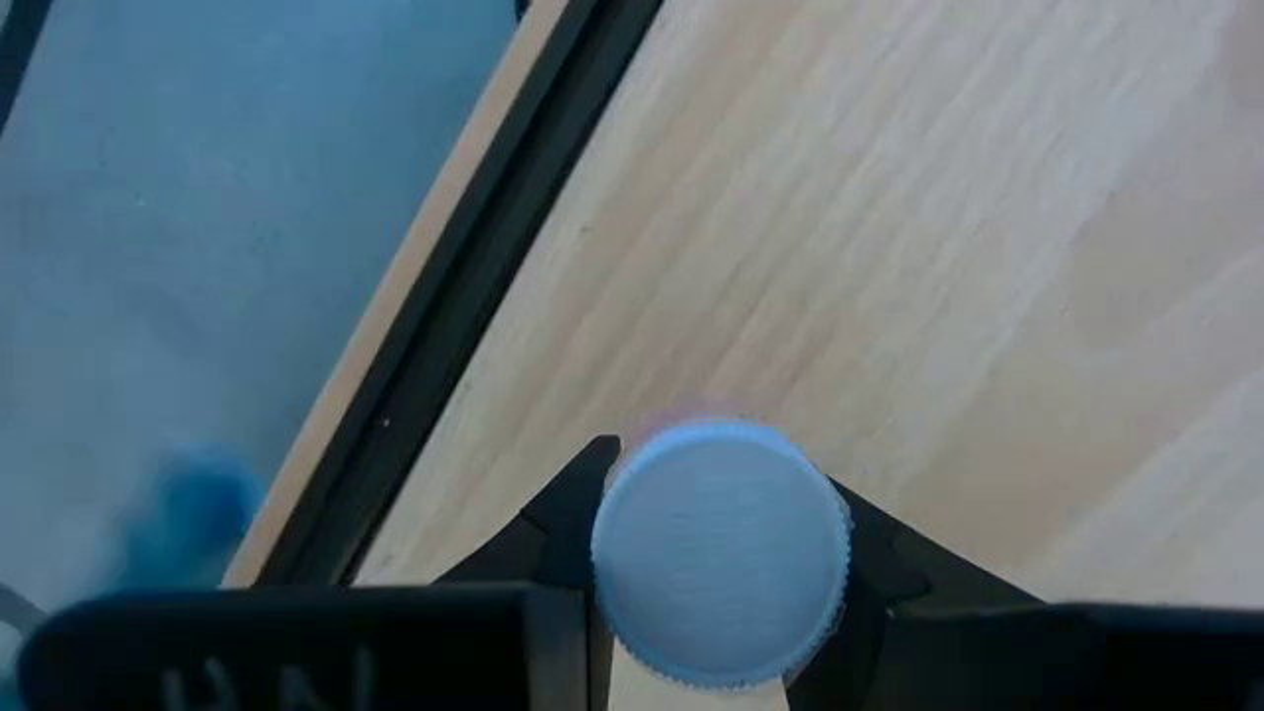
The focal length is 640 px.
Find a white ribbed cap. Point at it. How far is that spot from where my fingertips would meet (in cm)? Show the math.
Where the fingertips would meet: pixel (697, 473), depth ≈ 11.0 cm
White ribbed cap: pixel (721, 532), depth ≈ 6.5 cm
Forward = object depth − fingertip depth = 6.5 − 11.0 = -4.5 cm
Right of the fingertips ≈ -0.2 cm
Down from the fingertips ≈ -0.2 cm
Distance = √(forward² + right² + down²) = √((-4.5)² + (-0.2)² + (-0.2)²) = 4.5 cm
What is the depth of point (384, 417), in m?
0.164
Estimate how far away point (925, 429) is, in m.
0.131
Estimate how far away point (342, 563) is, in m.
0.159
